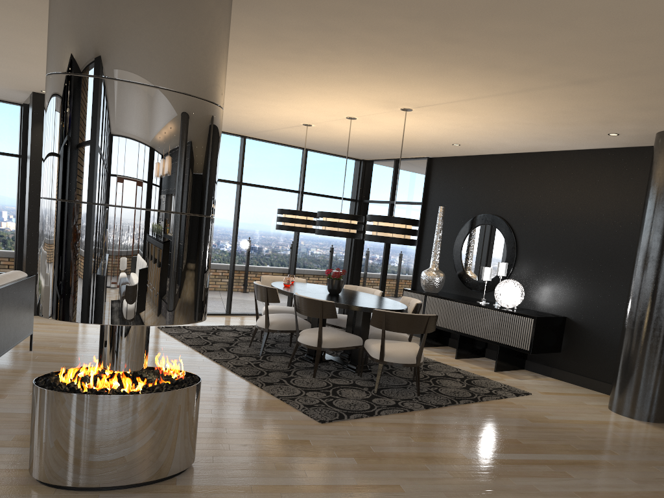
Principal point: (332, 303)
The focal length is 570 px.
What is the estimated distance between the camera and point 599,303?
6515 millimetres

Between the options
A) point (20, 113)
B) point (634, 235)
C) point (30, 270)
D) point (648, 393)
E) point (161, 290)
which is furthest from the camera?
point (20, 113)

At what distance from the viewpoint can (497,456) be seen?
13.6ft

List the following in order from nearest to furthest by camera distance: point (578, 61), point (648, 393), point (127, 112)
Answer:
point (127, 112) → point (578, 61) → point (648, 393)

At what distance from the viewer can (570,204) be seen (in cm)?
681

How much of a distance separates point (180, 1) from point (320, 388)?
347 centimetres

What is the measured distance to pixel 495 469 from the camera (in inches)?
153

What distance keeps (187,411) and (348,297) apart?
3353mm

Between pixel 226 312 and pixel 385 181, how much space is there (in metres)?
3.37

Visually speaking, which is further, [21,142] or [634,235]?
[21,142]

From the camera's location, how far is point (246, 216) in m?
8.85

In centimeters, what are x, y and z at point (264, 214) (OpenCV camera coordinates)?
(-107, -141, 902)

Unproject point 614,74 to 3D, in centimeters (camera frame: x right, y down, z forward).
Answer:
(192, -156, 389)

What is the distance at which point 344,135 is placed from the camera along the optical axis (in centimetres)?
759

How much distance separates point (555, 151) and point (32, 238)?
21.5ft

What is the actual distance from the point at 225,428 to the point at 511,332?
3.95m

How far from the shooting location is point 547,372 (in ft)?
23.0

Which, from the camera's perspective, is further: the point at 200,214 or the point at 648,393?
the point at 648,393

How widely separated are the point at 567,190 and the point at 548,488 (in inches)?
170

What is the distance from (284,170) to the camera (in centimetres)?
909

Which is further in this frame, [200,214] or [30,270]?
[30,270]

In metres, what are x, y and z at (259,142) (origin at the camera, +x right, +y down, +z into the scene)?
(-1.12, -2.46, 8.76)

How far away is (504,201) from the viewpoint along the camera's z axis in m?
7.58
